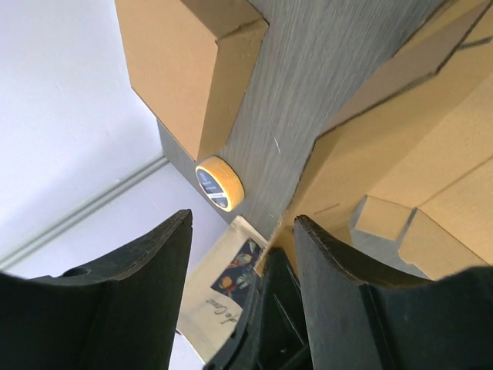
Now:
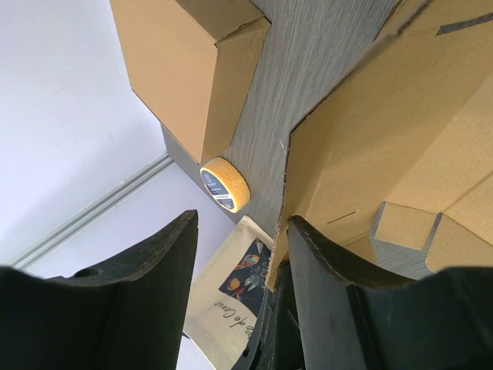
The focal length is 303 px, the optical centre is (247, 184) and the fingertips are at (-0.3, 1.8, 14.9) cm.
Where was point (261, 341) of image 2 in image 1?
[248, 322]
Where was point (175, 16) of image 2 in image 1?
[178, 14]
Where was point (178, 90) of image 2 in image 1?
[177, 87]
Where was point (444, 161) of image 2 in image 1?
[426, 162]
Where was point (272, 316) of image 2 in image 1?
[259, 299]
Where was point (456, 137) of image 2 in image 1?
[439, 141]
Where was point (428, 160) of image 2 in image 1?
[411, 160]
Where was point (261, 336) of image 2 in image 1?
[248, 318]
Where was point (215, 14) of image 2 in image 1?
[216, 13]
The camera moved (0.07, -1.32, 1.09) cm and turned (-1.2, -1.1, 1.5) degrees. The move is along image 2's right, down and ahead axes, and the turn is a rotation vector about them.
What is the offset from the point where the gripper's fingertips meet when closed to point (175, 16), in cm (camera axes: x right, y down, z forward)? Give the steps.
In image 1: (178, 14)
Lens distortion: small
With the camera's turn undone = (178, 14) rotated by (1.2, 1.1, -1.5) degrees = (179, 8)
Parallax in y = 8 - 16 = -8 px, too small to triangulate
Depth ~ 27.3 cm
Right of the camera ~ -6.6 cm
Down from the camera ~ -15.3 cm
Offset = (right, down, depth) - fingertips = (-6.6, -15.3, 27.3) - (-0.3, 1.8, 14.9) = (-6.3, -17.1, 12.4) cm
Between the fingers? no
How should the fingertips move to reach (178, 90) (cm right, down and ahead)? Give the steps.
In image 1: (177, 87)
Lens distortion: small
With the camera's turn undone = (177, 87) rotated by (1.2, 1.1, -1.5) degrees = (180, 82)
Parallax in y = 82 - 90 = -8 px, too small to triangulate
Depth ~ 36.8 cm
Right of the camera = (x - centre x) * depth / focal length = (178 - 247) * 36.8 / 303 = -8.4 cm
Down from the camera = (y - centre y) * depth / focal length = (90 - 184) * 36.8 / 303 = -11.4 cm
Offset = (right, down, depth) - fingertips = (-8.4, -11.4, 36.8) - (-0.3, 1.8, 14.9) = (-8.1, -13.2, 21.9) cm
Between the fingers? no
